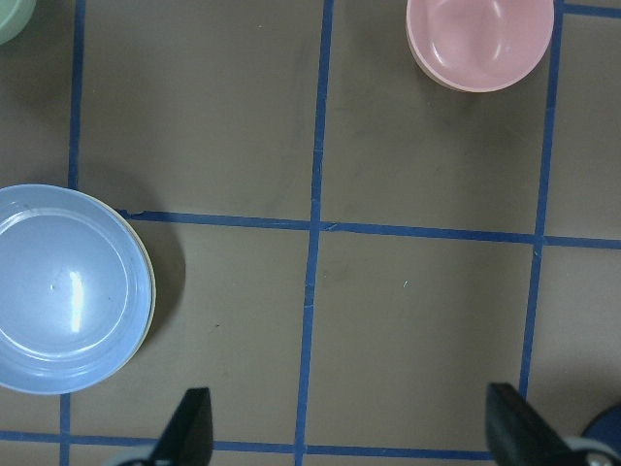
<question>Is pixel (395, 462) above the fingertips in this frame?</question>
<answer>no</answer>
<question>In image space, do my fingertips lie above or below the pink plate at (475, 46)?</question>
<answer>below</answer>
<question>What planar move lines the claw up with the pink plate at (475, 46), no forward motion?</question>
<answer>right by 153mm, up by 213mm</answer>
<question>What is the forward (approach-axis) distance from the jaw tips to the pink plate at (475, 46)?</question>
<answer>323mm</answer>
